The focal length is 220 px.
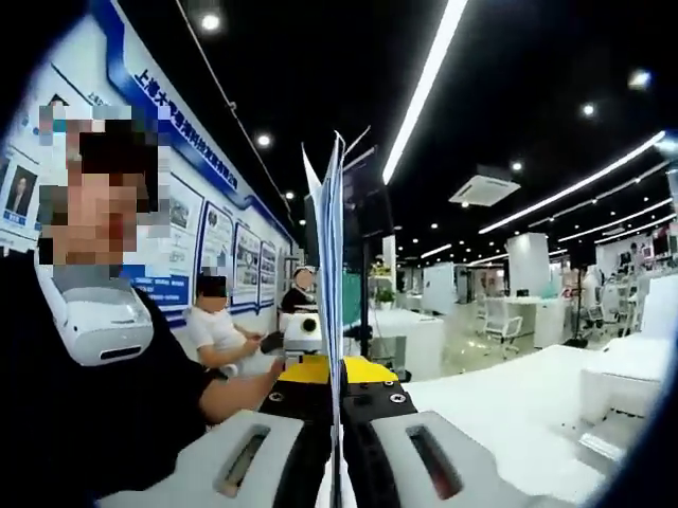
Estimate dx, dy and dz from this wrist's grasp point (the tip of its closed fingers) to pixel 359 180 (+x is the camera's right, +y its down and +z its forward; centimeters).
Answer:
(7.7, -36.8, 73.9)

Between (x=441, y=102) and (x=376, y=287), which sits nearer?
(x=441, y=102)

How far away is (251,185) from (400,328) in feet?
9.48

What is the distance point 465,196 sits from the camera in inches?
117.62

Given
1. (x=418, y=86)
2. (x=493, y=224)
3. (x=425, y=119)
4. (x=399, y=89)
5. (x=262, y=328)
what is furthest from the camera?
(x=493, y=224)

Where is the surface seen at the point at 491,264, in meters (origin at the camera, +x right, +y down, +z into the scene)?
(4.094, 0.181, 4.955)

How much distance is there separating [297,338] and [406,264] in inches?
194.48

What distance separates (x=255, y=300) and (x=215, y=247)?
1.45m

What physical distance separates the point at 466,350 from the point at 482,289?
243.2 cm

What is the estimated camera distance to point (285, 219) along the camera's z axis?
5.04 m

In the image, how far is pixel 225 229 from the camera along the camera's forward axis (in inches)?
93.61

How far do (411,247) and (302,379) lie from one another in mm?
5236

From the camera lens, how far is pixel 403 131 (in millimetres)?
1873

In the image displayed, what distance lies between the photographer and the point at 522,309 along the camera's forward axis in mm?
2637

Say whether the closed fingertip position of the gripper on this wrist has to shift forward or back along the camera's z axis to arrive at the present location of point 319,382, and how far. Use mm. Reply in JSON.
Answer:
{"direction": "back", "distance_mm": 48}

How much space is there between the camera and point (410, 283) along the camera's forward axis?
487.5cm

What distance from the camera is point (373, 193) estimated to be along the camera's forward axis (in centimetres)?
81.6

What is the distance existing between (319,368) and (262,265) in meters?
3.87

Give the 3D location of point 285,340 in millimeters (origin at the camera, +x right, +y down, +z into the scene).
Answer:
(-83, 132, 332)

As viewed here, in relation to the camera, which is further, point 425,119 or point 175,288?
point 425,119

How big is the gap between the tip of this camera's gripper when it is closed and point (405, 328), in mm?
2047

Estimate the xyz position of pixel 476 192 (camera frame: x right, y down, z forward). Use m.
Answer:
(2.096, -0.990, 2.811)

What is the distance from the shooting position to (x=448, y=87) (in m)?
1.49

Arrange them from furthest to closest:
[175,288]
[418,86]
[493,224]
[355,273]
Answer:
[493,224] > [175,288] > [418,86] > [355,273]

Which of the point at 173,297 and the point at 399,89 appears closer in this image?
the point at 173,297

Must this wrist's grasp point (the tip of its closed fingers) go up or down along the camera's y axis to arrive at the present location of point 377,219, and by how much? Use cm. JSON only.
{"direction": "up", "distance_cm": 19.5}

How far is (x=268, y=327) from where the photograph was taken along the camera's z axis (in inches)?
152.33
